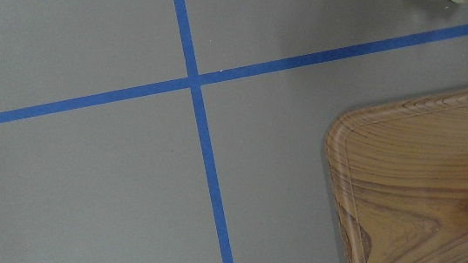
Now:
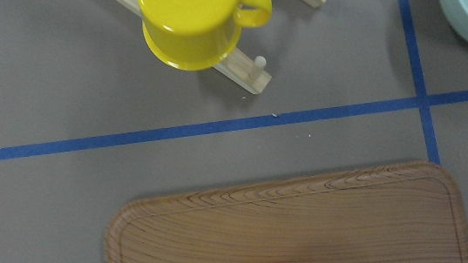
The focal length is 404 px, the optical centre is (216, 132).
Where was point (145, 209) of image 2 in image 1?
[366, 117]
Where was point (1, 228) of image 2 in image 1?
[231, 142]
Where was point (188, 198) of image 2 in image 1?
[404, 105]
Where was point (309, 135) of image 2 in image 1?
out of view
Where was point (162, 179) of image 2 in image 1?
[373, 91]
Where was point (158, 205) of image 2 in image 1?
[377, 114]
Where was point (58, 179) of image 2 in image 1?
[278, 96]
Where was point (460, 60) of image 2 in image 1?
out of view
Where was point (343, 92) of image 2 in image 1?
out of view
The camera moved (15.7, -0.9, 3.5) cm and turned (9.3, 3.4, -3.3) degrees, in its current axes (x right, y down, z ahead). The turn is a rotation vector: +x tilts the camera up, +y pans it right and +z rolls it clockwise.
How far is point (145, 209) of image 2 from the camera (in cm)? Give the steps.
In image 1: (366, 117)
Lens distortion: small
Corrected for the turn = (366, 117) rotated by (-9.3, -3.4, 3.3) degrees = (339, 190)
Parallax in x = 339 - 145 = 194 px
Pixels from centre = 339 - 216 = 123 px
Depth = (focal length * move right - pixels from centre * move ahead) / parallax = (404 * 15.7 - 123 * 3.5) / 194 = (6342.8 - 430.5) / 194 = 5912.3 / 194 = 30.5 cm
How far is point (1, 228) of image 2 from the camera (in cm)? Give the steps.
In image 1: (231, 142)
Lens distortion: small
Corrected for the turn = (231, 142) rotated by (-9.3, -3.4, 3.3) degrees = (205, 209)
Parallax in x = 205 - 1 = 204 px
Pixels from centre = 205 - 216 = -11 px
Depth = (focal length * move right - pixels from centre * move ahead) / parallax = (404 * 15.7 - (-11) * 3.5) / 204 = (6342.8 - (-38.5)) / 204 = 6381.3 / 204 = 31.3 cm
